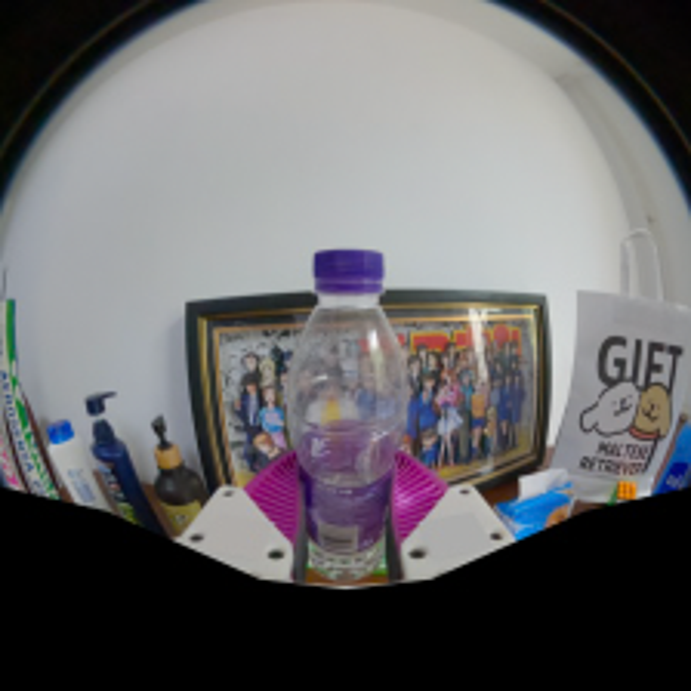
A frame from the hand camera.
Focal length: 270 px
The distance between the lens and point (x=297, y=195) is three hundred eighty millimetres.
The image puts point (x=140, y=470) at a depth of three hundred seventy-three millimetres.
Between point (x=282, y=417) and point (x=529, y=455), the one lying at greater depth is point (x=529, y=455).
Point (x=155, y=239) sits three hundred forty-eight millimetres from the camera.
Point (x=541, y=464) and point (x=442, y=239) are four hundred eighty-five millimetres apart.
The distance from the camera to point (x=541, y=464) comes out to three hundred ninety-six millimetres.
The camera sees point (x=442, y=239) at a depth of four hundred twenty millimetres.
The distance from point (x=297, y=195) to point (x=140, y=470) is six hundred two millimetres.
